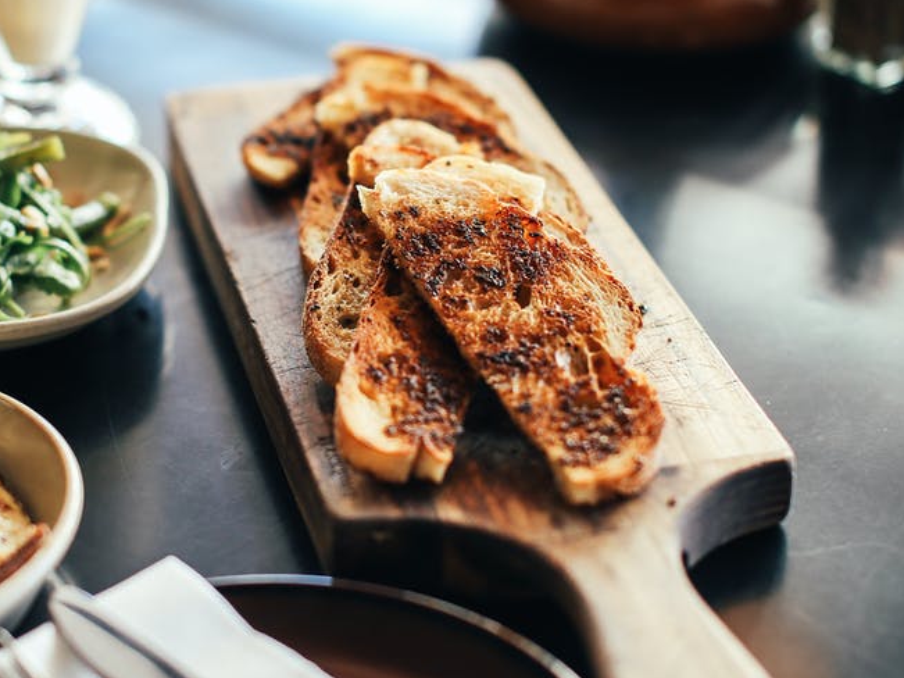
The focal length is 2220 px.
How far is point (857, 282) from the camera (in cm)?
86.8
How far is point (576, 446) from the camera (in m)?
0.705
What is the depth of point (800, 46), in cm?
108.9
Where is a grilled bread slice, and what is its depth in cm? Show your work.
Pixel: (526, 320)
Opposite edges: (413, 170), (646, 481)
Size in the image = √((646 − 413)² + (481 − 170)²) = 389 px
True size ≈ 13.2 cm
Depth = focal length × true size / size in the image = 2220 × 13.2 / 389 = 75.3 cm
